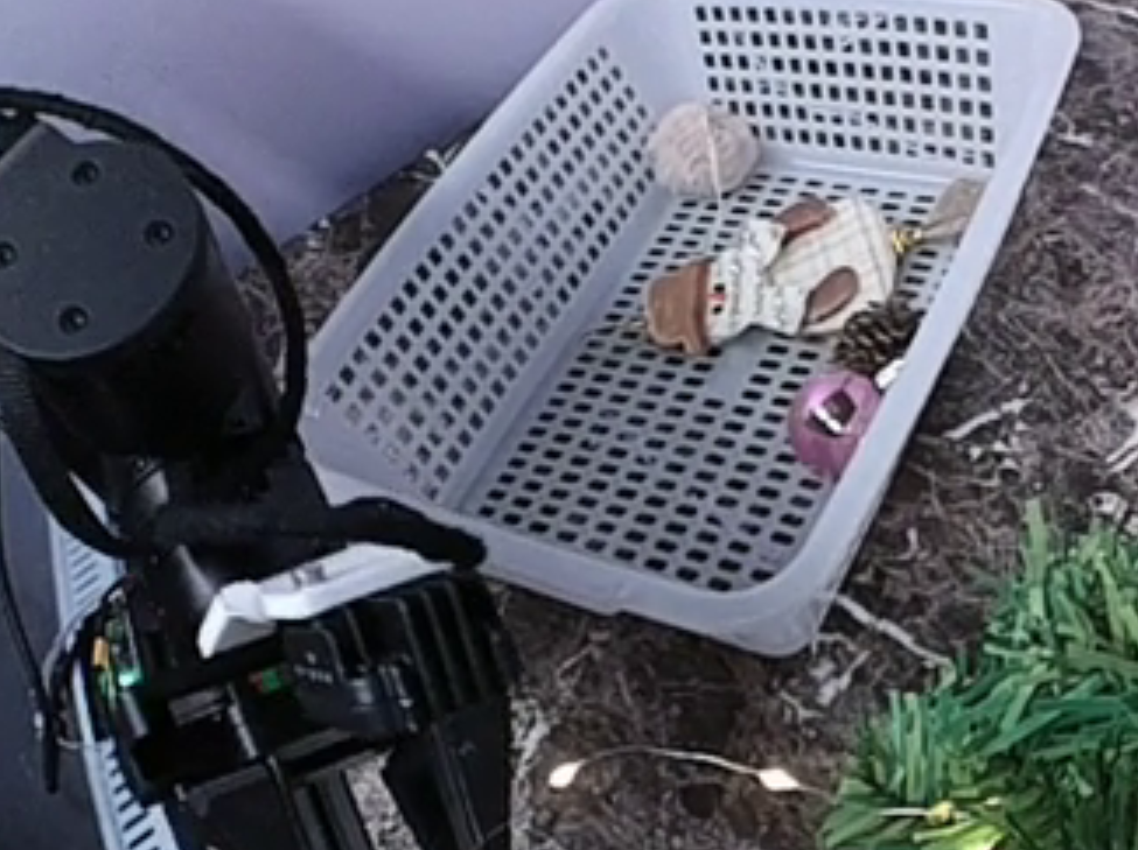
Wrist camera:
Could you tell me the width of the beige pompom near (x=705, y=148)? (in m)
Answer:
roughly 0.057 m
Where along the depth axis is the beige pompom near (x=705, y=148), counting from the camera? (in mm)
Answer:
roughly 605 mm
